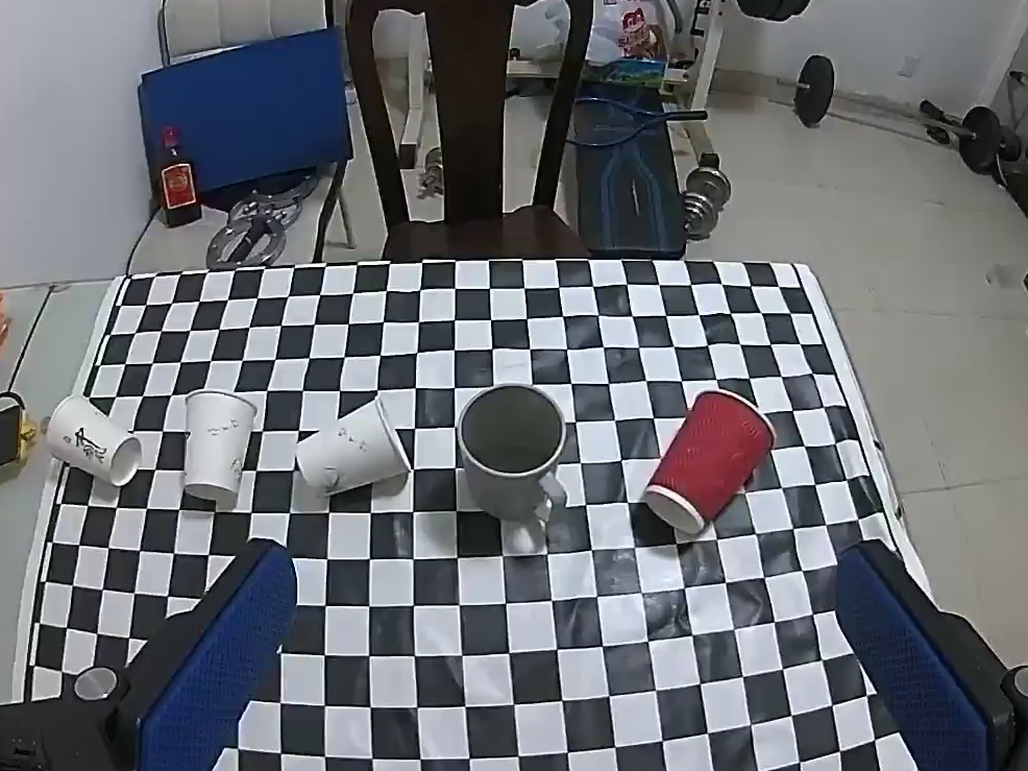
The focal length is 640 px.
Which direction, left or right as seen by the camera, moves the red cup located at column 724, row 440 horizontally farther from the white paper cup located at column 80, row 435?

right

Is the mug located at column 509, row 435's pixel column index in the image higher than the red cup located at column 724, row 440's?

no

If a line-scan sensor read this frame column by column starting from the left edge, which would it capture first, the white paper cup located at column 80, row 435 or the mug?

the white paper cup

